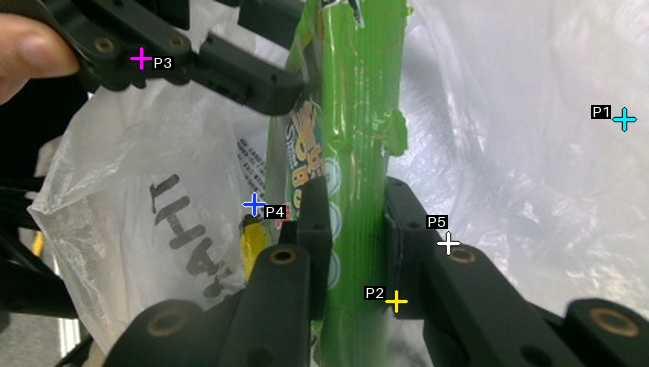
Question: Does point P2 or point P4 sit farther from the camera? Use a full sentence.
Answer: In this photo, of point P2 and point P4, the more distant one is point P4.

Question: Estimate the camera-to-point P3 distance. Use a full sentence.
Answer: Looking through the camera, point P3 is about 0.121 m away.

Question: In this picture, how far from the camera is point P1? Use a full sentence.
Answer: The distance between the lens and point P1 is 0.164 m.

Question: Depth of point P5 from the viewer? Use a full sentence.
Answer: The camera sees point P5 at a depth of 0.074 m.

